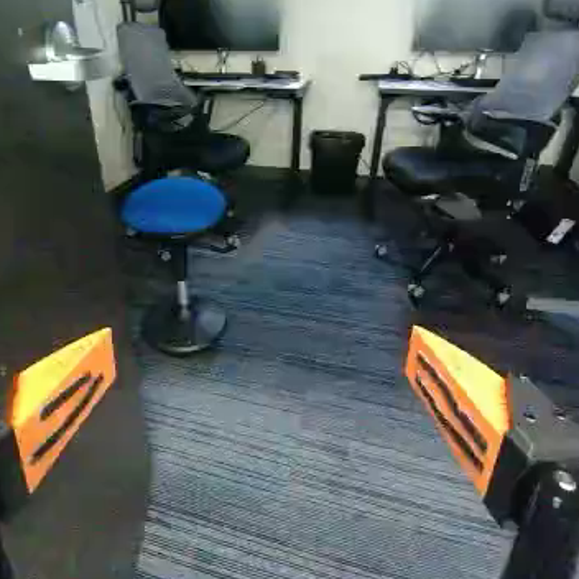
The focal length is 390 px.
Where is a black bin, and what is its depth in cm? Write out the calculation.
Location: (333, 148)
Opposite edges: (337, 130), (337, 193)
Size in the image = 193 − 130 = 63 px
Physical size ≈ 41.8 cm
Depth = focal length × physical size / size in the image = 390 × 41.8 / 63 = 258.8 cm
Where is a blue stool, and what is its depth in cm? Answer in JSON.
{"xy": [173, 211], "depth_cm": 116.9}
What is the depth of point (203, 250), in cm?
205.4
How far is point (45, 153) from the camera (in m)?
0.41
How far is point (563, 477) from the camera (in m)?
0.10
